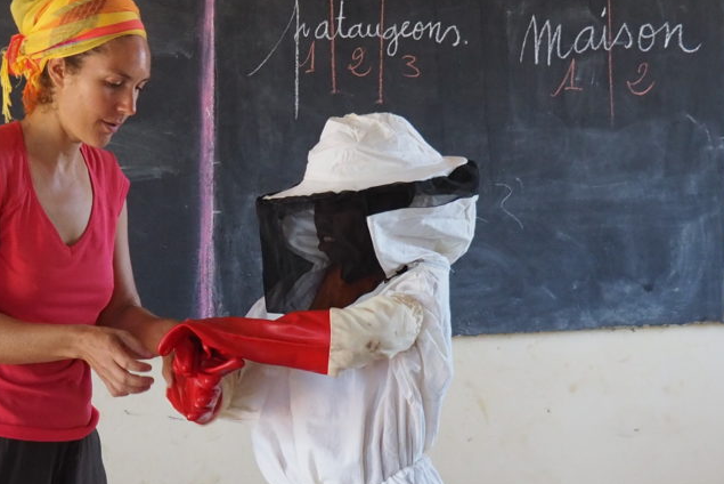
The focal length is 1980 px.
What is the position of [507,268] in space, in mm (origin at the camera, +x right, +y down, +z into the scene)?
(367, 69, 5057)

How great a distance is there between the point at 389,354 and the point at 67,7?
2.64ft

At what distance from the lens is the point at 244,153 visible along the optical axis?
4764 mm

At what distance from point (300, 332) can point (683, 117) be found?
2.16 m

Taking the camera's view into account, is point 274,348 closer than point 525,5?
Yes

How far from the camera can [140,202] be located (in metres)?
4.66

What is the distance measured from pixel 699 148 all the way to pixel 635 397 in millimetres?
664

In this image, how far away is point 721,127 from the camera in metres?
5.27

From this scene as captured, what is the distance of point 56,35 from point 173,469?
1.82 m

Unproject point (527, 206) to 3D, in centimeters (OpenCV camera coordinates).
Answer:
(42, -9, 507)

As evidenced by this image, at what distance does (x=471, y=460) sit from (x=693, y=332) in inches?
28.0

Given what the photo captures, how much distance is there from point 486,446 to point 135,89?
2.14 metres

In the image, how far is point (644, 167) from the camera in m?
5.19

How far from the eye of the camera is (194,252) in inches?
186

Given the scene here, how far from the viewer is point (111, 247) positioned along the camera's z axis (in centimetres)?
328

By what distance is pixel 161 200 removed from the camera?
15.4 ft

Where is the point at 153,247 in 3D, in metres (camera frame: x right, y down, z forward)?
(-0.49, 0.01, 4.68)

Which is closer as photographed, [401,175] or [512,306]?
[401,175]

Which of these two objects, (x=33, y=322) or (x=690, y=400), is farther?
(x=690, y=400)

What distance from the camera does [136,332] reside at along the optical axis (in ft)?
10.7

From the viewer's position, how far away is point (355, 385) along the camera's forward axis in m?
3.47
